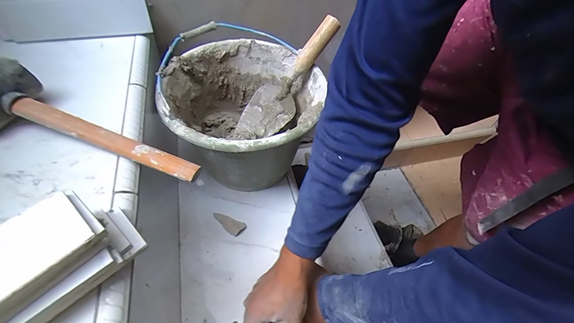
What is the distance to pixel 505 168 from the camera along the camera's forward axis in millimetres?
490

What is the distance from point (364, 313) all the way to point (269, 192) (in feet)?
1.125

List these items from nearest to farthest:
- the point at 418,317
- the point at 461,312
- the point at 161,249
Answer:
the point at 461,312, the point at 418,317, the point at 161,249

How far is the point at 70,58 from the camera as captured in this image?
479 millimetres

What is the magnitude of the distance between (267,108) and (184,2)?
28.8 cm

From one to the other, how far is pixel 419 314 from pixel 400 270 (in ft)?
0.191

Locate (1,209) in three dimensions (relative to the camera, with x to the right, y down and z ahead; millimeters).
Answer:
(-301, 50, 290)

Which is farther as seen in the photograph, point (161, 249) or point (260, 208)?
point (260, 208)

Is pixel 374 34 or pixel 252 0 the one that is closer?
pixel 374 34

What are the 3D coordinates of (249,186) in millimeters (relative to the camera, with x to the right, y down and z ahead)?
(-79, 53, 580)

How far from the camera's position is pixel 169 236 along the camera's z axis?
0.614 meters

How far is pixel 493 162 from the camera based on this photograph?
515 millimetres

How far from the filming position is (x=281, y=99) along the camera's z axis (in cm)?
57.2

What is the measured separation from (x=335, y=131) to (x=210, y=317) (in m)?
0.361

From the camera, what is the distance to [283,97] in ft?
1.874

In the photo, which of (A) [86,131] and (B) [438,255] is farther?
(A) [86,131]

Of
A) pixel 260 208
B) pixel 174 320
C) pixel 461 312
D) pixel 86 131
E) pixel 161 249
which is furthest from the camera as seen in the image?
pixel 260 208

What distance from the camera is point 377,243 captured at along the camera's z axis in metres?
0.768

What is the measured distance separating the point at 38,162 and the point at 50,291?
18.6cm

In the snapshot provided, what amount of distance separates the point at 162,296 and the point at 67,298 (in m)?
0.267

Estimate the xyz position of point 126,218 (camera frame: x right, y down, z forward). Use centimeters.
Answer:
(-17.0, 6.1, 29.1)

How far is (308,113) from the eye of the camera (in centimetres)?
45.7

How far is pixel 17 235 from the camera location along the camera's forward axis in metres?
0.227
